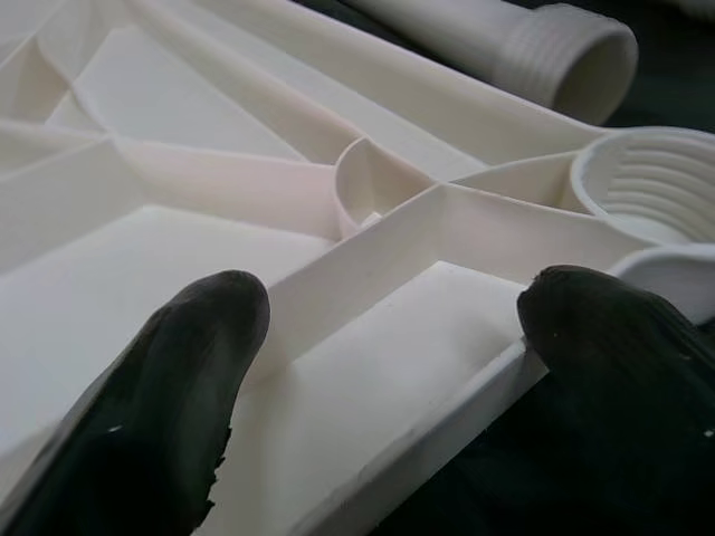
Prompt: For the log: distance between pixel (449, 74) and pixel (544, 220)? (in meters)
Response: 0.090 meters

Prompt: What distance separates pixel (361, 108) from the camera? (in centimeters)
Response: 21.4 centimeters

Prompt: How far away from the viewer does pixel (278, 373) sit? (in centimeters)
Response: 13.0 centimeters

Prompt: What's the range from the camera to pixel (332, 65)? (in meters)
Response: 0.232 meters

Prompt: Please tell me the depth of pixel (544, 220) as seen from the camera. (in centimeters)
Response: 12.9 centimeters

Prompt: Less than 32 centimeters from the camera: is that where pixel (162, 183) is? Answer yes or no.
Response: yes

